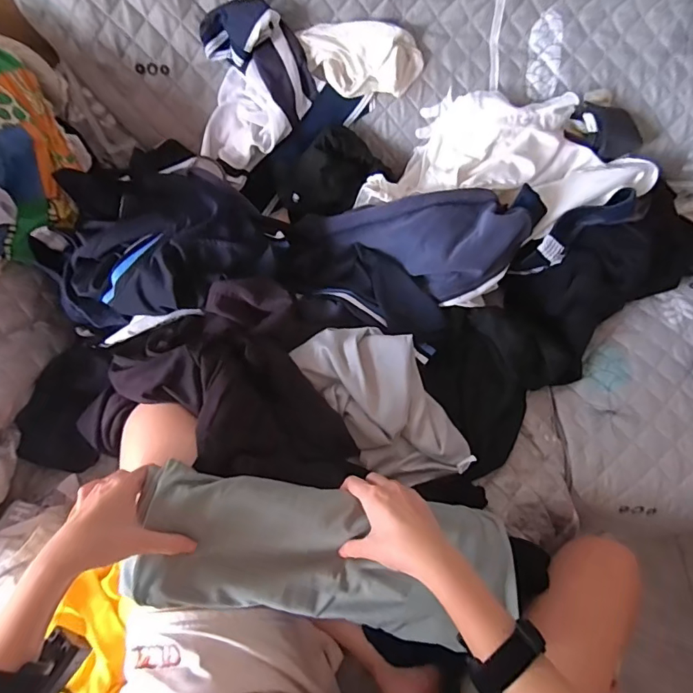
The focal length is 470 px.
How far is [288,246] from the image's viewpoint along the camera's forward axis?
0.664m

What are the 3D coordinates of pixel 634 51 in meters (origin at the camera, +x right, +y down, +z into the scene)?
(0.456, -0.467, 0.745)

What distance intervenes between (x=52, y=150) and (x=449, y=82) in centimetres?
59.8

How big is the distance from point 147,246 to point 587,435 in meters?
0.648

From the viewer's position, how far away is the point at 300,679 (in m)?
0.495

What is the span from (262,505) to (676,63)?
90.5 cm

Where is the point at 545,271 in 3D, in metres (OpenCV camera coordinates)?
(0.303, -0.114, 0.715)

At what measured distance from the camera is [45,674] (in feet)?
1.120

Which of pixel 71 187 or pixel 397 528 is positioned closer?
pixel 397 528

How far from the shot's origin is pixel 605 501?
25.66 inches

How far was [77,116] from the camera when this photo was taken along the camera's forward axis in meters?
0.753

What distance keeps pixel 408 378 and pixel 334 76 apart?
0.490 meters

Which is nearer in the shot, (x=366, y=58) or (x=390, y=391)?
(x=390, y=391)

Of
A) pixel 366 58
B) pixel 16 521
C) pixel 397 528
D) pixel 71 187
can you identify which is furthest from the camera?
pixel 366 58

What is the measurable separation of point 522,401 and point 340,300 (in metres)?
0.295

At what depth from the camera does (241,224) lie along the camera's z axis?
624mm

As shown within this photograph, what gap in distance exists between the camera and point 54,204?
0.644m

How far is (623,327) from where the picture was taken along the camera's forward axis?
0.726 metres

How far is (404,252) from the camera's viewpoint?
0.667m

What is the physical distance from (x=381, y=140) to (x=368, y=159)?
0.068m

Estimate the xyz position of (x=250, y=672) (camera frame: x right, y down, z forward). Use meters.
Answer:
(-0.094, 0.320, 0.462)

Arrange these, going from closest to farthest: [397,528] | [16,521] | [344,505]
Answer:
1. [397,528]
2. [344,505]
3. [16,521]
